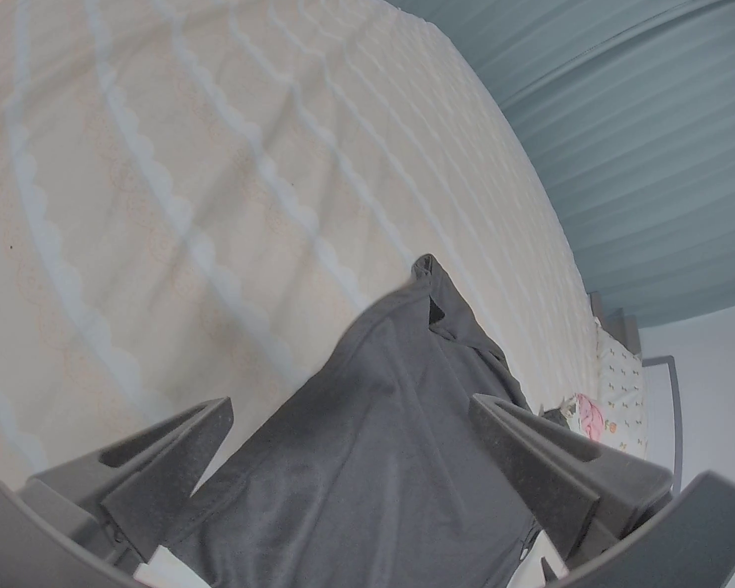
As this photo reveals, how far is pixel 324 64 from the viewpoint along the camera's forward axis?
9.49 inches

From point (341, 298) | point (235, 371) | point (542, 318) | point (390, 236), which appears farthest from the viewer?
point (542, 318)

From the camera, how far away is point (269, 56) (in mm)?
194

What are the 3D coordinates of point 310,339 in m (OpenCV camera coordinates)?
(-0.039, 0.032, 0.176)

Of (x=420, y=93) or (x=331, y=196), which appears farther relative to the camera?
(x=420, y=93)

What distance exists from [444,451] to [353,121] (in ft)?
1.17

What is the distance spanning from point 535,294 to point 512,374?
0.23 m

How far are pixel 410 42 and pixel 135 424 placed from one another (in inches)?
31.48

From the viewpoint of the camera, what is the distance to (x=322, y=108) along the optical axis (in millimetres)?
224

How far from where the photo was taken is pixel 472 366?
0.28m

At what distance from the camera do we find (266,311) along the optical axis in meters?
0.16

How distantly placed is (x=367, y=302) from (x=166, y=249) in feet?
0.49

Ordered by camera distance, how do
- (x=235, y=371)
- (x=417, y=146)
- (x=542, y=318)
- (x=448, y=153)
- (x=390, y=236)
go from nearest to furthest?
(x=235, y=371), (x=390, y=236), (x=417, y=146), (x=448, y=153), (x=542, y=318)

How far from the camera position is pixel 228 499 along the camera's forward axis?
0.382 ft

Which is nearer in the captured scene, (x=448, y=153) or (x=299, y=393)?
(x=299, y=393)

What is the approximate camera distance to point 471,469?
254mm

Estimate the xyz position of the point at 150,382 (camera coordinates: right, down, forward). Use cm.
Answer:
(-11.6, 5.0, 10.8)

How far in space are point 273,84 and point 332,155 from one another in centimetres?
9.5

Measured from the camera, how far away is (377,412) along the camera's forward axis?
19.2cm

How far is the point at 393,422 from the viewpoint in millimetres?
199

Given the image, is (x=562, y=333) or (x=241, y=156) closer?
(x=241, y=156)

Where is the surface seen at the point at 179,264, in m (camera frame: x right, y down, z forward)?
(-0.110, -0.016, 0.128)

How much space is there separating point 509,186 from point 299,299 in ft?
2.02
